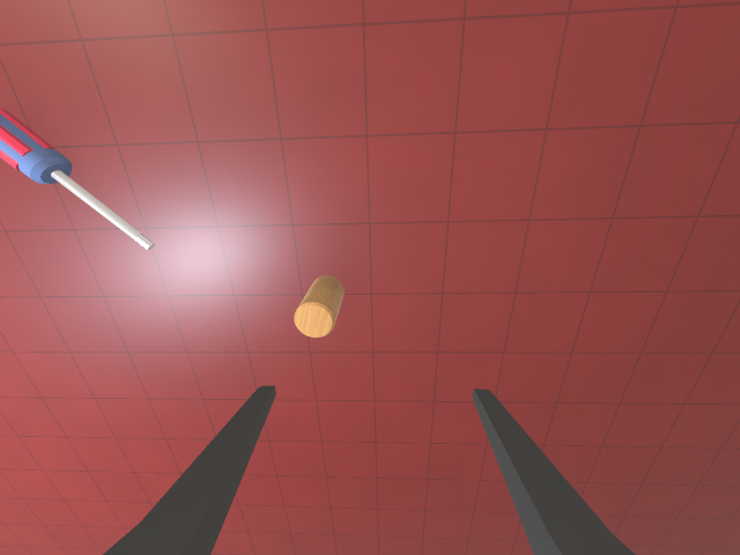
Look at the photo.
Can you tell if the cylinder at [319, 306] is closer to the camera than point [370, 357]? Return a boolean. True
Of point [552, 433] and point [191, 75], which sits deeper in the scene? point [552, 433]
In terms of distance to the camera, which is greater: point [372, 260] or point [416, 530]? point [416, 530]
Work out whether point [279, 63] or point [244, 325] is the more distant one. point [244, 325]
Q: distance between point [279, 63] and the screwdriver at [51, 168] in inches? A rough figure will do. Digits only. 6
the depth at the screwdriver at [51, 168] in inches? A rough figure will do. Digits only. 7
